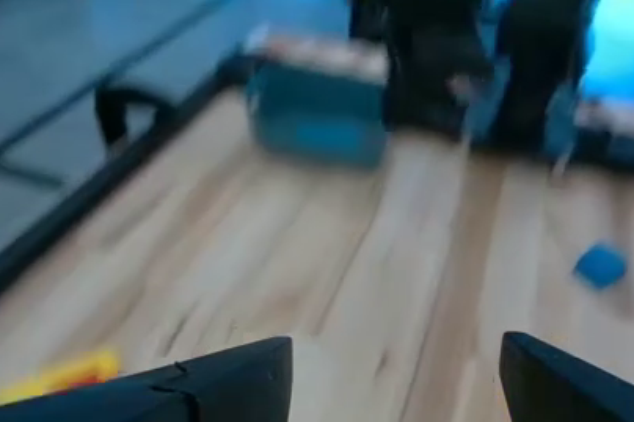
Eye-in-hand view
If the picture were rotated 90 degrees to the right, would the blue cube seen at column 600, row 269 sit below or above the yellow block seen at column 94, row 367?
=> below
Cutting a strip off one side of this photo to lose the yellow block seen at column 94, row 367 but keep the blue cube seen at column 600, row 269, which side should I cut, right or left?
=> left
